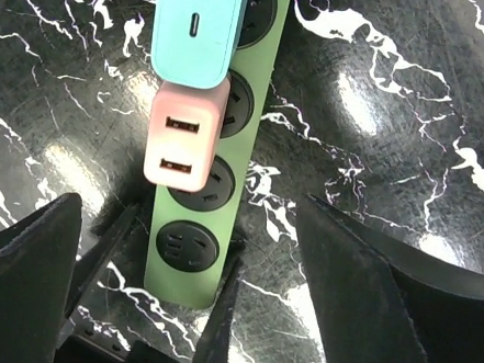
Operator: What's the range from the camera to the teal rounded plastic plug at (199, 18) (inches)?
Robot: 5.6
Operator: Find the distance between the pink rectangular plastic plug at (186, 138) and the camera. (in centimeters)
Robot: 16.2
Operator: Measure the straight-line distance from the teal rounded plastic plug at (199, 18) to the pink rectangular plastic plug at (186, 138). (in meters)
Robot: 0.045
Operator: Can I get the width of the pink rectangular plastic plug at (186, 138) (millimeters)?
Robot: 27
